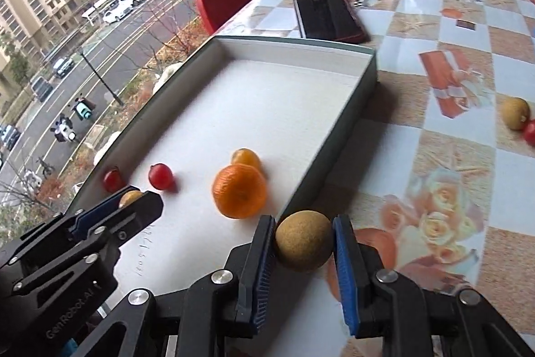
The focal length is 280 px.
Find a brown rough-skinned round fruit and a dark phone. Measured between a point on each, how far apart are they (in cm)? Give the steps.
Brown rough-skinned round fruit: pixel (302, 239), depth ≈ 10.4 cm
Dark phone: pixel (330, 16), depth ≈ 32.9 cm
Difference in the image plane ≈ 21.3 cm
Depth difference = 32.9 − 10.4 = 22.5 cm
Total distance = √(difference in the image plane² + depth difference²) = √(21.3² + 22.5²) = 31.0 cm
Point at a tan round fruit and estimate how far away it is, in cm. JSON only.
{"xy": [514, 113], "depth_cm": 17.0}
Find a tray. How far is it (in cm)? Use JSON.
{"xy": [332, 52], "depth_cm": 24.7}
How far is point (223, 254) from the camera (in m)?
0.182
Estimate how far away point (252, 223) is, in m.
0.192
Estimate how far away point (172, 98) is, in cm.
28.4
